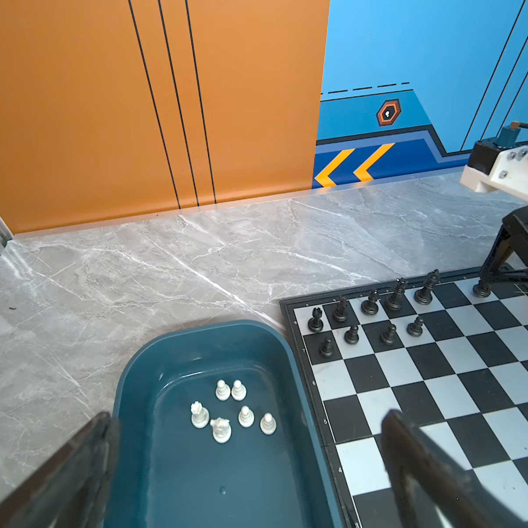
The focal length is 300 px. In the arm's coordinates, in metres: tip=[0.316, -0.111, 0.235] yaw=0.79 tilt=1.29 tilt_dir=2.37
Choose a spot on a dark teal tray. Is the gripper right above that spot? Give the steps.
Dark teal tray: at (187, 481)
Spot straight below the gripper: below the picture
Error right in the picture ≈ -0.060 m
Error up in the picture ≈ 0.035 m
Picture right, in the arm's axes = (cos(yaw), sin(yaw)) = (cos(0.79), sin(0.79)) = (0.704, 0.710)
Picture up, in the arm's axes = (-sin(yaw), cos(yaw)) = (-0.710, 0.704)
Move = error right × picture right + error up × picture up = -0.060 × (0.704, 0.710) + 0.035 × (-0.710, 0.704) = (-0.067, -0.018) m
Goal = tip + move = (0.316, -0.111) + (-0.067, -0.018) = (0.249, -0.129) m
Distance to move = √((-0.067)² + (-0.018)²) = 0.069 m
Lined up (within 0.02 m)? 0.069 ≥ 0.02, so no
